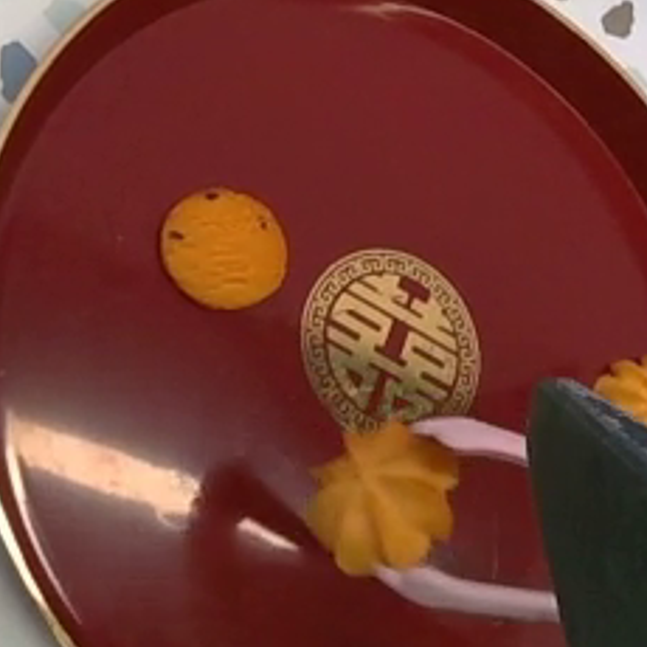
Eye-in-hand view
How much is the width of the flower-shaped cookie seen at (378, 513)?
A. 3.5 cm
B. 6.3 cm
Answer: A
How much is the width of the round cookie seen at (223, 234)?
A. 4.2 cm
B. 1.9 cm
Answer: A
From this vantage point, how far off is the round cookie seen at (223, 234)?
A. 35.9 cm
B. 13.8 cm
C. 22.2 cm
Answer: A
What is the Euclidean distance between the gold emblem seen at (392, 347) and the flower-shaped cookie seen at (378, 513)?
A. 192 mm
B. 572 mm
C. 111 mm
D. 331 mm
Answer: C
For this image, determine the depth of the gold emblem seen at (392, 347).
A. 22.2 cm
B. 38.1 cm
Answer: B
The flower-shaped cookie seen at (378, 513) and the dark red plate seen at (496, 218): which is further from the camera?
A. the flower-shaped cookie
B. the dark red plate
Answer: B
